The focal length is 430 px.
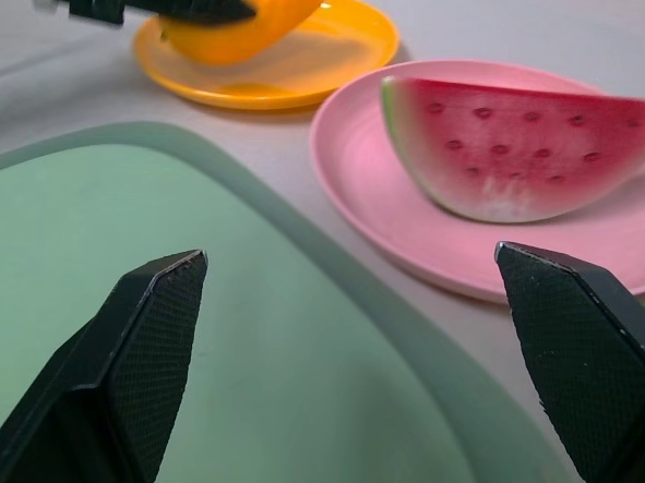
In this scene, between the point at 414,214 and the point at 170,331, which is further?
the point at 414,214

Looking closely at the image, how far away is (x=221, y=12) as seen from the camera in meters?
0.25

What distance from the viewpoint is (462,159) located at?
207mm

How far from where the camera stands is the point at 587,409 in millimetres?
71

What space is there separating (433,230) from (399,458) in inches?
4.09

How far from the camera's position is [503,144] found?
0.20m

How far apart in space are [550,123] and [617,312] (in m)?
0.16

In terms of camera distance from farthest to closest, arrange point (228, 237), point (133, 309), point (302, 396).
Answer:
point (228, 237) → point (302, 396) → point (133, 309)

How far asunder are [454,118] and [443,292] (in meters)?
0.08

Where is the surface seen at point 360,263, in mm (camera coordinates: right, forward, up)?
(17, 196, -10)

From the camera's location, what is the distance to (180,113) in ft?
0.90

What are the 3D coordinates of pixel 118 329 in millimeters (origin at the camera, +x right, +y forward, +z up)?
(-31, 64, -13)

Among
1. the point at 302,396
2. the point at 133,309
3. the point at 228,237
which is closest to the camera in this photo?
the point at 133,309

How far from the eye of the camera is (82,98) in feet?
0.95

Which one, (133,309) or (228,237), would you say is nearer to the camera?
(133,309)

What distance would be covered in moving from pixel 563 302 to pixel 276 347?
11.0 cm

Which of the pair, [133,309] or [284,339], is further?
[284,339]

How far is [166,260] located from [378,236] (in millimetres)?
112

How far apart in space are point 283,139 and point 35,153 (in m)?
0.15

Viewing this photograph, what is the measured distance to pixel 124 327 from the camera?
0.213 feet

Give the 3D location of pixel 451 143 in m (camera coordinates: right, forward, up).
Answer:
(0.061, 0.205, 0.047)

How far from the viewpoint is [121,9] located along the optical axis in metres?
0.24

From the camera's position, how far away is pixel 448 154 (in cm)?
20.6
